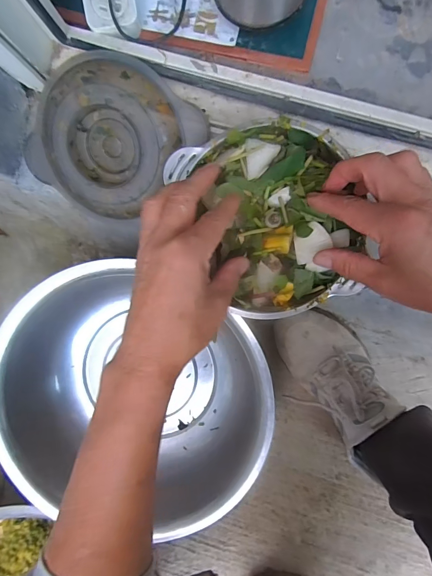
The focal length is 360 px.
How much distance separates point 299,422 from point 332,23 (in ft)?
1.683

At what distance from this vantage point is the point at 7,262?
54.6 centimetres

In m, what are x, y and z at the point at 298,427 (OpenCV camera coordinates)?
(0.127, 0.214, 0.548)

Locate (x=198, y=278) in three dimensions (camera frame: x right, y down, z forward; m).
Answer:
(-0.012, -0.007, 0.239)

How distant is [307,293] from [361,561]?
19.99 inches

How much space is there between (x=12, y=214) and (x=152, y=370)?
41.6 centimetres

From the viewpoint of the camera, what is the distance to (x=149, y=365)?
23.1cm

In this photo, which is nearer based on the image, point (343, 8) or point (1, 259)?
point (343, 8)

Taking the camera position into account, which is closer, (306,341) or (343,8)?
(343,8)

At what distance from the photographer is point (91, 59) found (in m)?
0.358

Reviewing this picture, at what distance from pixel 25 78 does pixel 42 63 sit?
36 mm

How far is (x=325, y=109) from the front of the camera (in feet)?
1.155

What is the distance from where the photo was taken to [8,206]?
50.6 centimetres

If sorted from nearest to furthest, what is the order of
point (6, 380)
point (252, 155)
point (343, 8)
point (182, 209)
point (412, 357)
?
point (182, 209) < point (252, 155) < point (343, 8) < point (6, 380) < point (412, 357)

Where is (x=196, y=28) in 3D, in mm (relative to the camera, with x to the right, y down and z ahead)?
(-21, -277, 380)

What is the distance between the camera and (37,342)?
47.3 cm

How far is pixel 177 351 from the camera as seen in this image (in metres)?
0.235

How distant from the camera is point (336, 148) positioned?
1.018 feet

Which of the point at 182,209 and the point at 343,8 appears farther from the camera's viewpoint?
the point at 343,8

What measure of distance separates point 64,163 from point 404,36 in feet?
1.251

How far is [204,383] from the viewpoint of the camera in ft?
1.793

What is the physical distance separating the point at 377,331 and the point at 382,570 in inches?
15.07

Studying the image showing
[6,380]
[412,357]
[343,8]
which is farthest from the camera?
[412,357]
